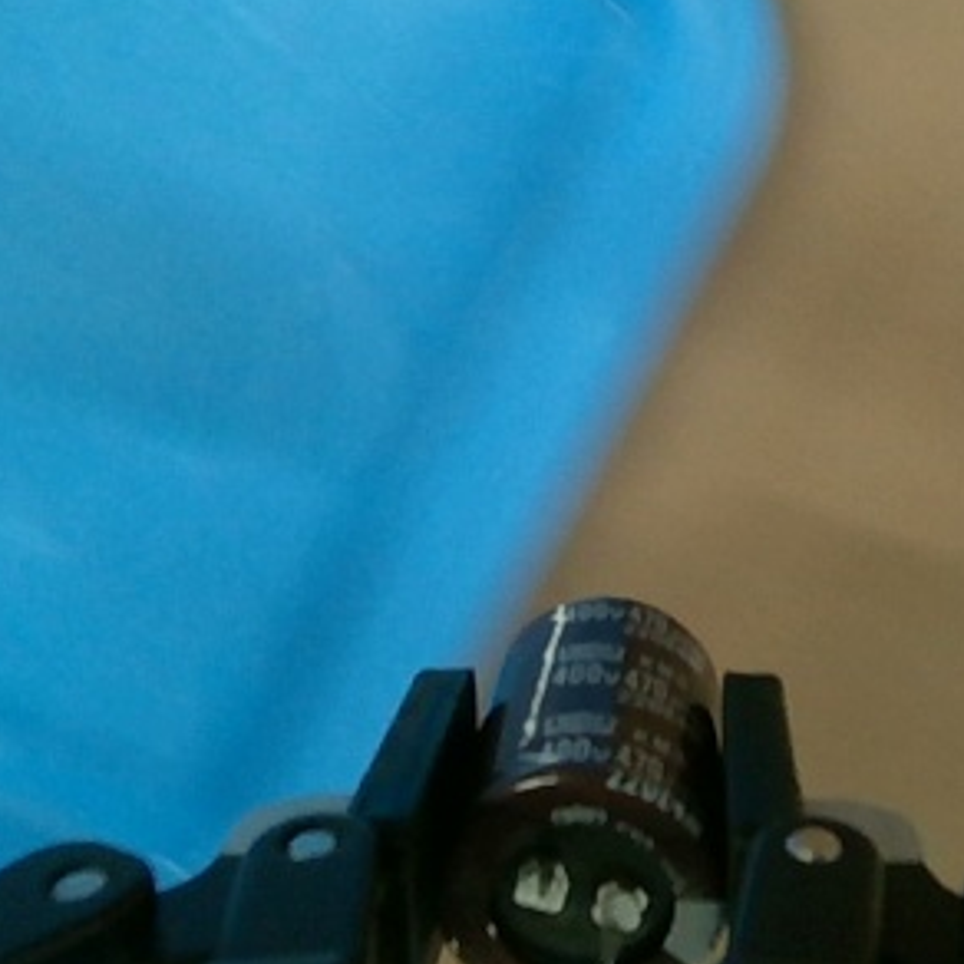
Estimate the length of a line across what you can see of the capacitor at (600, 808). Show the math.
Real size: about 2.6 cm
Edges: (477, 808), (721, 808)
Size in pixels = 721 - 477 = 244 px
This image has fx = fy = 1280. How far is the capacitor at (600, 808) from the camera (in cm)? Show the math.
Depth = focal length * real size / size in pixels = 1280 * 2.6 / 244 = 13.6 cm
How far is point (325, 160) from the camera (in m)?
0.248
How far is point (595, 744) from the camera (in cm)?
13.7
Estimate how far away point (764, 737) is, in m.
0.143
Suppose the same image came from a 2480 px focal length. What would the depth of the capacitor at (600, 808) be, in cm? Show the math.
Depth = focal length * real size / size in pixels = 2480 * 2.6 / 244 = 26.4 cm
